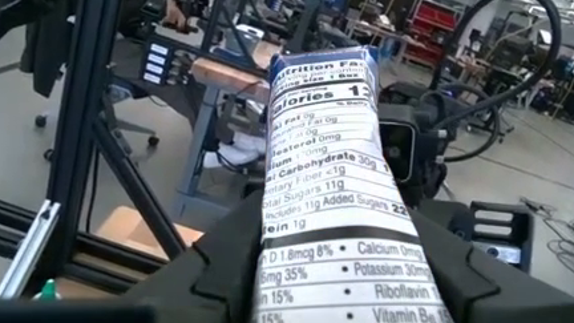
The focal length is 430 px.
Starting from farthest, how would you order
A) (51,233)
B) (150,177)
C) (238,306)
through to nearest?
(150,177) → (51,233) → (238,306)

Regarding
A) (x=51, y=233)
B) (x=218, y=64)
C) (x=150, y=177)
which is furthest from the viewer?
(x=150, y=177)

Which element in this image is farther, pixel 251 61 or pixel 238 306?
pixel 251 61

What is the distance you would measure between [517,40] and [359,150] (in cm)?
597.5

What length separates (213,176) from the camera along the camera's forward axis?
7.636ft

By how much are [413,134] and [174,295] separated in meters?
0.25

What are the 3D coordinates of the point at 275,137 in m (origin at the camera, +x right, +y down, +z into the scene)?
(-0.003, -0.006, 0.105)

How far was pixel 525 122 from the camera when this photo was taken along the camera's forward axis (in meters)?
5.59

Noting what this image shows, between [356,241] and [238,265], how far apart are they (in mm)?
20

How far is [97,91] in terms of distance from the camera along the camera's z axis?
471 mm

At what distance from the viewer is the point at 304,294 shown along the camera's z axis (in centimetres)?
7.0

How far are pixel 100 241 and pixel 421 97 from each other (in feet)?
1.61

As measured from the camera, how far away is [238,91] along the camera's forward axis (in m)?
1.73

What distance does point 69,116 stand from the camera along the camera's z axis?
1.581 ft

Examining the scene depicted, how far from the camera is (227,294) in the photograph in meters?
0.06

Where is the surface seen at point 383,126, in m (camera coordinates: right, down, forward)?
(0.065, -0.024, 0.292)

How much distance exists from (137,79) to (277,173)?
1970 mm

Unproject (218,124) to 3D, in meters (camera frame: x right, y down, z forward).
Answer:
(-0.338, -0.185, 2.122)

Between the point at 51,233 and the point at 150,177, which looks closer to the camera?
the point at 51,233

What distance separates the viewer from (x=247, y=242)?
0.254 ft

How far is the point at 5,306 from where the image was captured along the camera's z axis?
0.113 ft

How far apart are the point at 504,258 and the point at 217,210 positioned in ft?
6.10

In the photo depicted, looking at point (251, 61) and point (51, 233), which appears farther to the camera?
point (251, 61)
